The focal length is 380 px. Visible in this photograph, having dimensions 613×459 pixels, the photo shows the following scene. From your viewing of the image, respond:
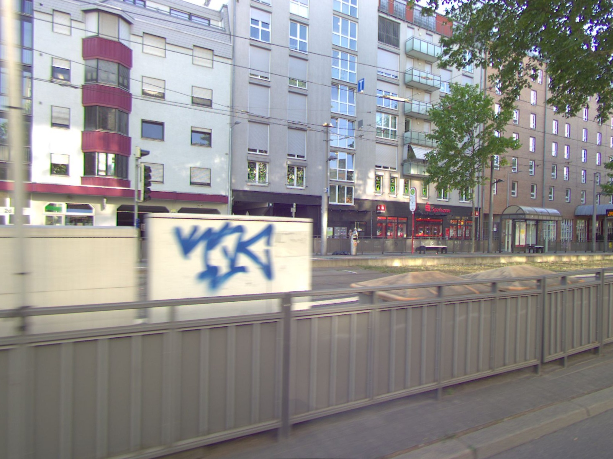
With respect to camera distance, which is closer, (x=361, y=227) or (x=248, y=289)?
(x=248, y=289)

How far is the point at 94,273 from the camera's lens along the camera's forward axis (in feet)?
7.27

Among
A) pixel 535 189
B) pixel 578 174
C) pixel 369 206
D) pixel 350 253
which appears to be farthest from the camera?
pixel 578 174

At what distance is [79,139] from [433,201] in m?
30.9

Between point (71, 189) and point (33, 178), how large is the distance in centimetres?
239

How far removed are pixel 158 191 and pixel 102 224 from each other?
157 inches

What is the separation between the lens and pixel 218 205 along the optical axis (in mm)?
27920

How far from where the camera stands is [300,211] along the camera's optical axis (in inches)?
1375

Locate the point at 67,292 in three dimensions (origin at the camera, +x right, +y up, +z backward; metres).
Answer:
(-1.35, -0.34, -2.16)

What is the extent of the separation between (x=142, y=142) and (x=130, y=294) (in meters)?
26.0

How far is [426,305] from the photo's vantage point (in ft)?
11.3

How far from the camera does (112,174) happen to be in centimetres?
2406

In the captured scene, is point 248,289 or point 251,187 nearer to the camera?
point 248,289

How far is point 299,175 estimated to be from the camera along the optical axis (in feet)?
116

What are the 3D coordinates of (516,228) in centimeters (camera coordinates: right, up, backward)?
(1504, 5, -2671)

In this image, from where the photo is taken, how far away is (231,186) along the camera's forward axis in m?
28.3

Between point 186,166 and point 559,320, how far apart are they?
2592 centimetres

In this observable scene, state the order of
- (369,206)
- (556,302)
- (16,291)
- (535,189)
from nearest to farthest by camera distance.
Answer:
(16,291) → (556,302) → (369,206) → (535,189)

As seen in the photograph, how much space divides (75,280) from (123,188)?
2485 centimetres

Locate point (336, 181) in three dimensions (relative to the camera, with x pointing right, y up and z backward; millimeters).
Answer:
(2638, 4024, -32703)

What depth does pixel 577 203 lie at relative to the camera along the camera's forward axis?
50.6 metres

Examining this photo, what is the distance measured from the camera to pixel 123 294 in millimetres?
2273

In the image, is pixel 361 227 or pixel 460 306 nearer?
pixel 460 306
